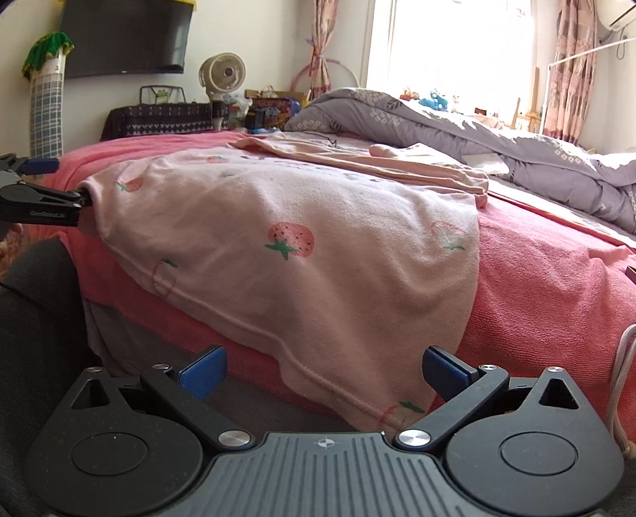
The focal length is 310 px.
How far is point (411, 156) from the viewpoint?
2.032 feet

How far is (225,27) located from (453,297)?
2.531 m

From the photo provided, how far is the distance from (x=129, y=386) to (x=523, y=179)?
3.854 ft

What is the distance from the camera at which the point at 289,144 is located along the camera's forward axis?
0.531 m

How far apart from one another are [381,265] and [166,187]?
212 millimetres

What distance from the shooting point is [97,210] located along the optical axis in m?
0.240

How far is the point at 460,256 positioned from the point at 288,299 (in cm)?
11.1

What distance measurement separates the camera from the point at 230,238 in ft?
0.721

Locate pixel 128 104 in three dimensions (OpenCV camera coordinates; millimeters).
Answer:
(-1118, -925, 1391)

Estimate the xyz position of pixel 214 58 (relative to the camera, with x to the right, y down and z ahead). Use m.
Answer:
(-0.596, -1.158, 1.423)

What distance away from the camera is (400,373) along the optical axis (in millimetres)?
158

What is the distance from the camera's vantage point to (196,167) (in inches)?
11.79

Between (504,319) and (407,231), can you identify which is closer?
(504,319)

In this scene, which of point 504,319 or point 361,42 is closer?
point 504,319

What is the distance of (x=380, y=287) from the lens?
0.582ft

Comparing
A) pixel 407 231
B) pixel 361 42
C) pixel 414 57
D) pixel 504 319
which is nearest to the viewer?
pixel 504 319

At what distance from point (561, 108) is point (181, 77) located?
274.6cm

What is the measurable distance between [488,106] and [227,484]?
305.9 cm

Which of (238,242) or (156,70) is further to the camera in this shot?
(156,70)

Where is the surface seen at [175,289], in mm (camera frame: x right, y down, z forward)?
(-116, 24, 231)

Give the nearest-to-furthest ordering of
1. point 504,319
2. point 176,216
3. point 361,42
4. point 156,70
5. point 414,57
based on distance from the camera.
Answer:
point 504,319, point 176,216, point 156,70, point 361,42, point 414,57

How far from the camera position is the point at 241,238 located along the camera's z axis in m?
0.215

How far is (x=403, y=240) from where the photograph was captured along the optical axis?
0.643 ft
